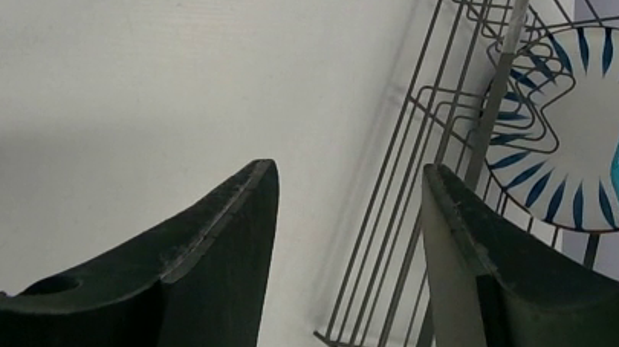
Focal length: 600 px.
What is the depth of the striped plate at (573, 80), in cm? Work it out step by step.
Real size ≈ 20.0 cm
Edge pixels: (547, 222), (599, 26)
Size in pixels = √((599 - 547)² + (222 - 26)²) = 203 px
Depth = focal length · real size / size in pixels = 600 · 20.0 / 203 = 59.1 cm
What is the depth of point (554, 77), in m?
0.583
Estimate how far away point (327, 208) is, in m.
0.442
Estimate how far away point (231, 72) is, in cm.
36.7
